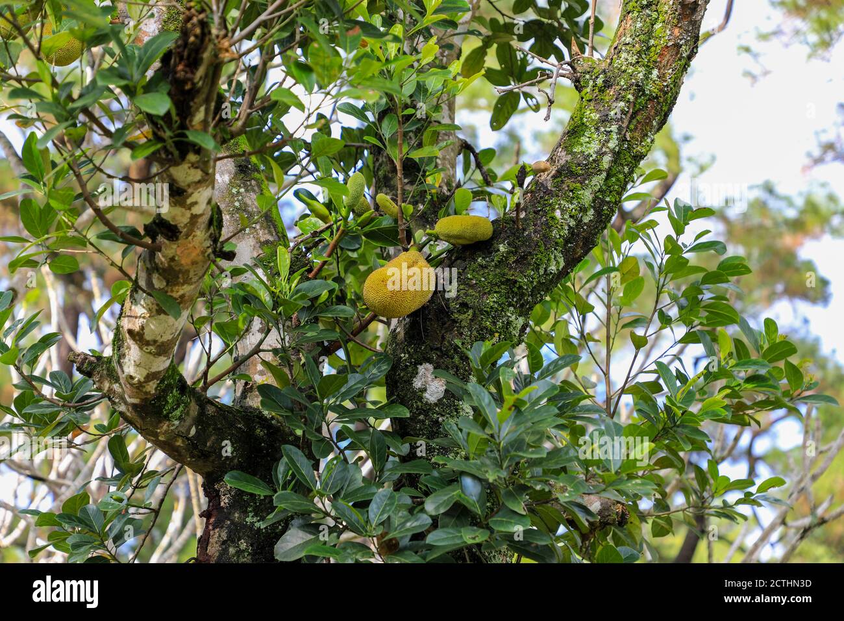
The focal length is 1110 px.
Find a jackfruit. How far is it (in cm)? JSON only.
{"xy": [400, 286], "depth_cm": 299.3}
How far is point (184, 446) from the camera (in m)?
2.980
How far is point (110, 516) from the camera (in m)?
3.164
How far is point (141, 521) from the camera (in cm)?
329.9
